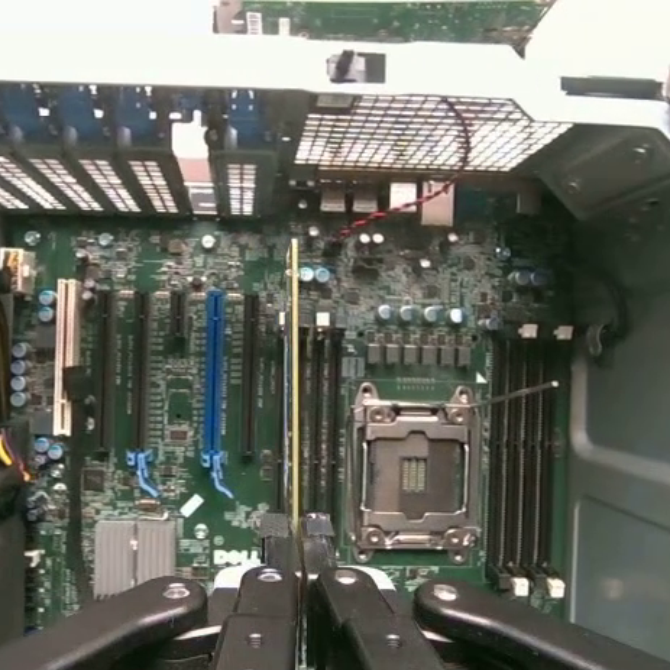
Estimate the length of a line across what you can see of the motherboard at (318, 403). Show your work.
Actual size ≈ 31.8 cm
Endpoints: (15, 413), (565, 396)
Apparent size = √((565 − 15)² + (413 − 396)²) = 550 px
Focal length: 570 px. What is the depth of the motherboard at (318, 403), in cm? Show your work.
Distance from the camera = focal length × actual size ÷ apparent size = 570 × 31.8 ÷ 550 = 33.0 cm
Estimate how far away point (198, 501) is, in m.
0.33
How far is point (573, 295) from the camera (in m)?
0.33
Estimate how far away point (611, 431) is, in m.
0.30
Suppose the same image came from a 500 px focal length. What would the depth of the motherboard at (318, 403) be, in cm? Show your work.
Distance from the camera = focal length × actual size ÷ apparent size = 500 × 31.8 ÷ 550 = 28.9 cm
